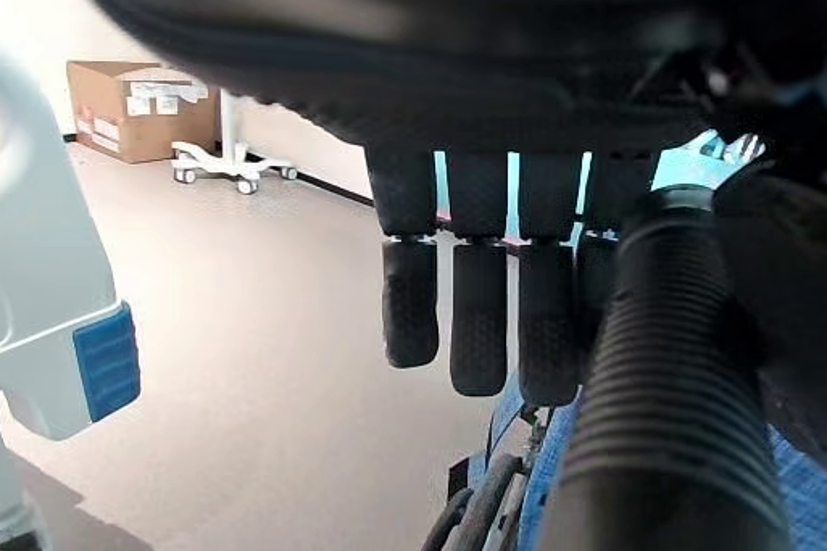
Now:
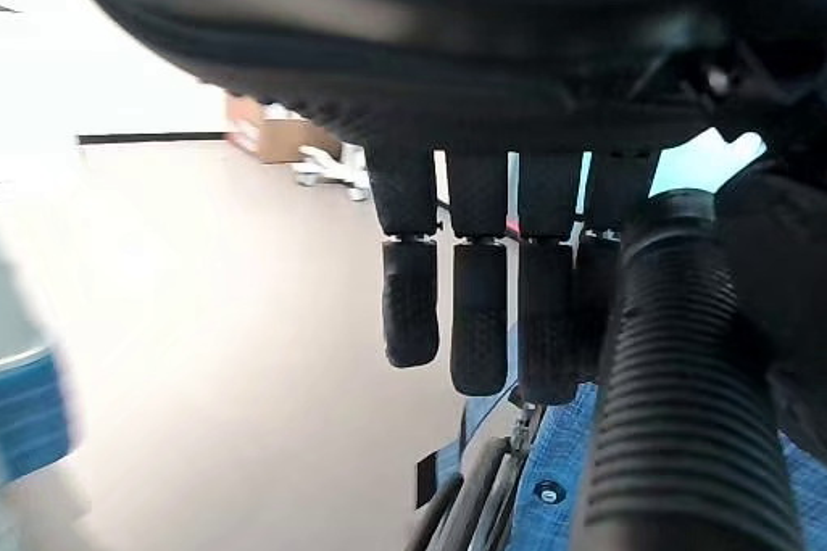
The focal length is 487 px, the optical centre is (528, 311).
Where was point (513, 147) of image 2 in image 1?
on the gripper
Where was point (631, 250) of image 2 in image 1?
on the gripper
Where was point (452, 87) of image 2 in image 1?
on the gripper
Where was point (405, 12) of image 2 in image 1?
on the gripper
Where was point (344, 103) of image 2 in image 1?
on the gripper
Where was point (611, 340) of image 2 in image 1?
on the gripper
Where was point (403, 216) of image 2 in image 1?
on the gripper
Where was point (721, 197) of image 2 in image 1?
on the gripper
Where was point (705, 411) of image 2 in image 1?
on the gripper
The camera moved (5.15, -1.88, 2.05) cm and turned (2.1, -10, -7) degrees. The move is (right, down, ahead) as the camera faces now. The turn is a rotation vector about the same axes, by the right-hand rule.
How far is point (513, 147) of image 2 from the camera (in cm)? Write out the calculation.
Same point in image 1: it moves with the camera, so can't triangulate
Depth by eye: about 7.8 cm
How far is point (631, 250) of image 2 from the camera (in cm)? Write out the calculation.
Same point in image 1: it moves with the camera, so can't triangulate
Depth by eye: about 7.9 cm
